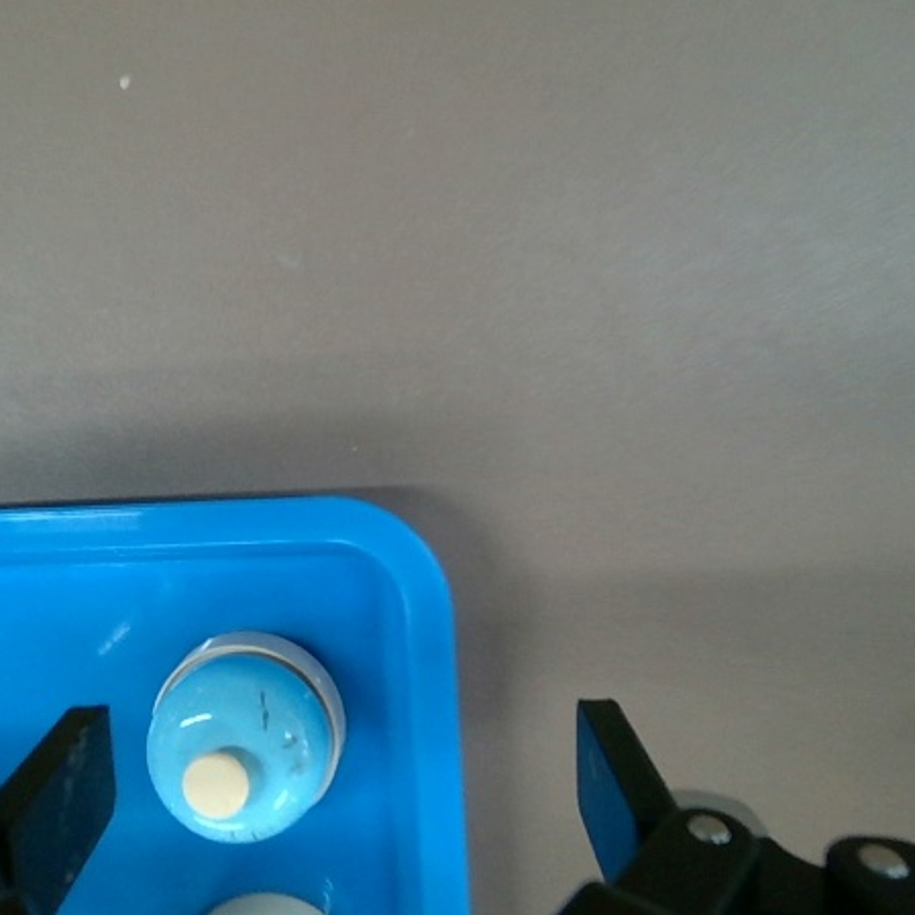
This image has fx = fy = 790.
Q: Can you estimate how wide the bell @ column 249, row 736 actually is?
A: I'd estimate 6.2 cm.
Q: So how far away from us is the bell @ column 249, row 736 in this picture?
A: Close to 23.5 cm.
